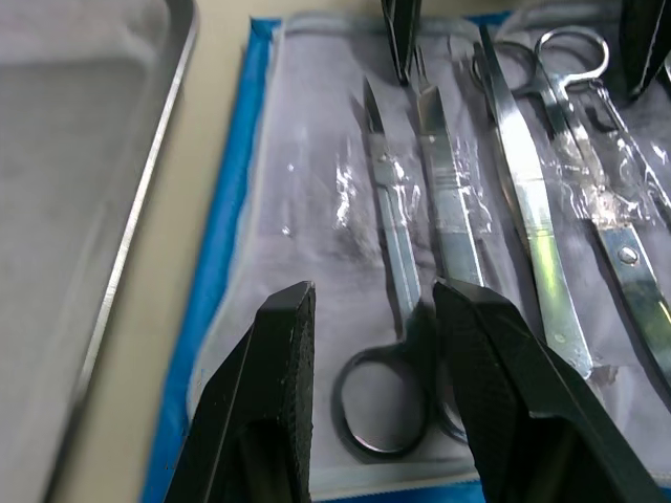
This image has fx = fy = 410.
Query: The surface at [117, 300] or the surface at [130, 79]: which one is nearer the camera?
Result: The surface at [117, 300]
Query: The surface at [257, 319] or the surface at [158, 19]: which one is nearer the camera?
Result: The surface at [257, 319]
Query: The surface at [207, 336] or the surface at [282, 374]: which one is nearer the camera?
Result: The surface at [282, 374]
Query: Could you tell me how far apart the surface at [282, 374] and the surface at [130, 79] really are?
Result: 0.170 meters
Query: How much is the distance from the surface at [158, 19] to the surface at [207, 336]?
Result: 0.148 meters
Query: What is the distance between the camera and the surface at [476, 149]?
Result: 0.134 meters
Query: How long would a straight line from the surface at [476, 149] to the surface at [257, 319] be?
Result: 0.095 meters
